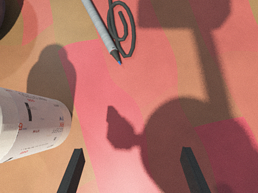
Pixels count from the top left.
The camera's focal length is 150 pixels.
Under 400 millimetres from the camera, the spot at pixel (159,79)? Reply YES or NO.
=> YES
Estimate the camera's range to the pen at (101,29).
=> 162 millimetres
What distance separates the spot at pixel (151,71) from the camera?
=> 158 millimetres
Give the depth of the spot at pixel (49,164) relative to the camera.
=> 157 millimetres
i need the depth for the spot at pixel (28,80)
=> 175 millimetres
